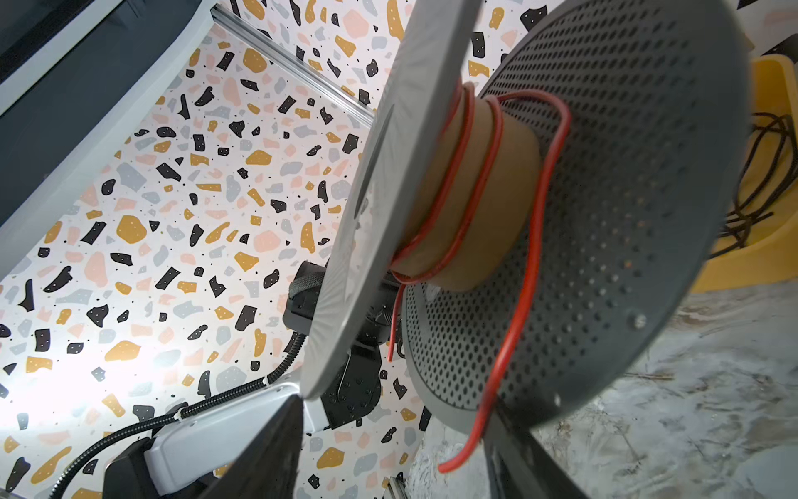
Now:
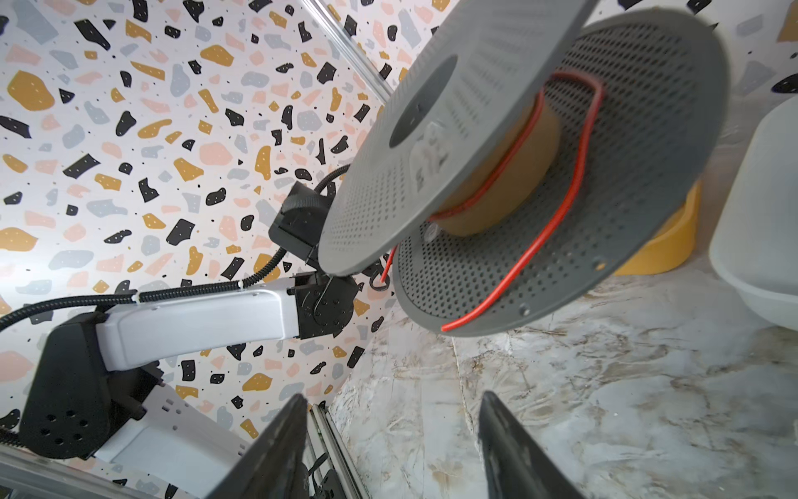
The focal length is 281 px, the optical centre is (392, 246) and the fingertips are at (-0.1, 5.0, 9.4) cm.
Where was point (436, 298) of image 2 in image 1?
[449, 378]
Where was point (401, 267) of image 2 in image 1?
[410, 336]
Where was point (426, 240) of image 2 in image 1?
[429, 300]
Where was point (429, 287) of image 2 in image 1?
[440, 363]
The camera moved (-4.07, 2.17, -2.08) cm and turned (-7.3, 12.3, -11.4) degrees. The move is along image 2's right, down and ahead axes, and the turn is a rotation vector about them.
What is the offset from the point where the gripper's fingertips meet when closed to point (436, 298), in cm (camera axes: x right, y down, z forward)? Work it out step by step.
Same point in image 1: (449, 378)
Lens distortion: small
Without the rotation = (449, 378) rotated by (7.3, -12.3, 11.4) degrees = (365, 338)
Disparity in x = 365 − 436 = -71 px
Pixels from centre = 365 − 392 = -27 px
Depth = (focal length × move right − pixels from centre × move ahead) / disparity = (281 × (-4.07) − (-27) × (-2.08)) / (-71) = (-1143.67 − 56.16) / (-71) = -1199.83 / (-71) = 16.9 cm
Right of the camera ≈ 2.7 cm
Down from the camera ≈ 2.9 cm
From the fingertips = (right, down, depth) − fingertips = (2.7, 2.9, 16.9) − (-0.1, 5.0, 9.4) = (2.8, -2.1, 7.5) cm
Is that point where the fingertips would close? no
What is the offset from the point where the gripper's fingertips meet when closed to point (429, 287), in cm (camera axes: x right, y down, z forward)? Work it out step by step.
Same point in image 1: (440, 363)
Lens distortion: small
Without the rotation = (440, 363) rotated by (7.3, -12.3, 11.4) degrees = (359, 323)
Disparity in x = 359 − 429 = -70 px
Pixels from centre = 359 − 392 = -33 px
Depth = (focal length × move right − pixels from centre × move ahead) / disparity = (281 × (-4.07) − (-33) × (-2.08)) / (-70) = (-1143.67 − 68.64) / (-70) = -1212.31 / (-70) = 17.3 cm
Right of the camera = (x − centre x) × depth / focal length = (429 − 392) × 17.3 / 281 = 2.3 cm
Down from the camera = (y − centre y) × depth / focal length = (287 − 246) × 17.3 / 281 = 2.5 cm
From the fingertips = (right, down, depth) − fingertips = (2.3, 2.5, 17.3) − (-0.1, 5.0, 9.4) = (2.4, -2.5, 7.9) cm
Is that point where the fingertips would close? no
